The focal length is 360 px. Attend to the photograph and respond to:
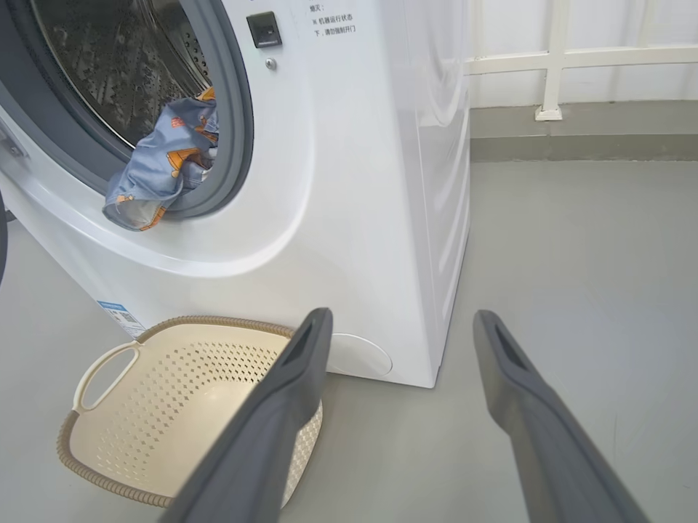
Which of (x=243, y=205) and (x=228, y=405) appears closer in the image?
(x=243, y=205)

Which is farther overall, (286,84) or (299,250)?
(299,250)

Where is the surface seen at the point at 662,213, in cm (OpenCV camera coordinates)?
(64.7, -9.9, 65.4)

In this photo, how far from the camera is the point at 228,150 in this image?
1.112ft

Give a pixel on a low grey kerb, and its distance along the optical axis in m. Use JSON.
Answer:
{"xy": [654, 138], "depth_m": 0.780}

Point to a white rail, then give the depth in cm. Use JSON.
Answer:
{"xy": [654, 54], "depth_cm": 75.9}

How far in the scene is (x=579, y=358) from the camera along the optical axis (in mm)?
465

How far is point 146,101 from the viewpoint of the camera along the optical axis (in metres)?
0.537

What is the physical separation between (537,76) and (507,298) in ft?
2.255

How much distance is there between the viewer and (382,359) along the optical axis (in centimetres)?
45.1

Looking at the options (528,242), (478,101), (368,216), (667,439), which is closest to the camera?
(368,216)

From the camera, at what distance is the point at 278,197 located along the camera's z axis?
13.99 inches

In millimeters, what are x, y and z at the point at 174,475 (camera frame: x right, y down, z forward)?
(-230, 285, 494)

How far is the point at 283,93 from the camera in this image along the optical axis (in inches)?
11.10

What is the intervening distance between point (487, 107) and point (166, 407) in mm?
1048

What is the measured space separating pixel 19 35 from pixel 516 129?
958 mm

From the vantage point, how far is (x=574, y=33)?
0.826 metres

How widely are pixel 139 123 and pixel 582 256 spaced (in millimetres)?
746

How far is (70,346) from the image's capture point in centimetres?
77.3
